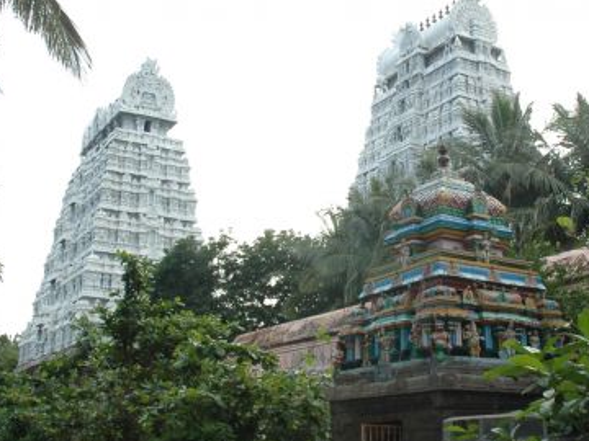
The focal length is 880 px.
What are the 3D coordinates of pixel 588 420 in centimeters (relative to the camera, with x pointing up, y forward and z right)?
(-123, 533, 180)

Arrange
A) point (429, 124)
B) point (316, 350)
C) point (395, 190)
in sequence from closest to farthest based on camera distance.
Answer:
point (316, 350) → point (395, 190) → point (429, 124)

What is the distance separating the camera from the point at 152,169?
5340cm

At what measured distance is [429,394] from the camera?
884 cm

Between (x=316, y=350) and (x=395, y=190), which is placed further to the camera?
(x=395, y=190)

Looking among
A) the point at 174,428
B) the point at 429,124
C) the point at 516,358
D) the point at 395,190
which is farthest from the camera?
the point at 429,124

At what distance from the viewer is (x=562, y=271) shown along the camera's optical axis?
12.6m

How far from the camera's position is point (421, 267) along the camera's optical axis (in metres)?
9.67

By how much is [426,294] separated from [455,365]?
907 millimetres

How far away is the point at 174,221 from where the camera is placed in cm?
5220

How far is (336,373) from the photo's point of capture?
1056 cm

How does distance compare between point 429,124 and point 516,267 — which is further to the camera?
point 429,124

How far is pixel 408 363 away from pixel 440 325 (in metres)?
0.58

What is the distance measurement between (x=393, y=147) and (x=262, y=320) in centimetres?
1477

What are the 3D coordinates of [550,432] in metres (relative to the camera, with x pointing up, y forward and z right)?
(-1.38, 5.65, 1.66)

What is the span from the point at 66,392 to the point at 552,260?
28.2 feet

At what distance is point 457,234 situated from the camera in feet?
33.4

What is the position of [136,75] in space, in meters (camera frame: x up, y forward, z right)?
(9.34, 56.94, -10.18)

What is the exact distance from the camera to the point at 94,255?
50.8 meters

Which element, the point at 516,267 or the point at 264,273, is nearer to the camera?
the point at 516,267

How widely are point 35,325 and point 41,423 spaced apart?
143ft

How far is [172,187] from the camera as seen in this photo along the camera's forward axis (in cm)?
5311

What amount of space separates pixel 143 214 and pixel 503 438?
47.4m
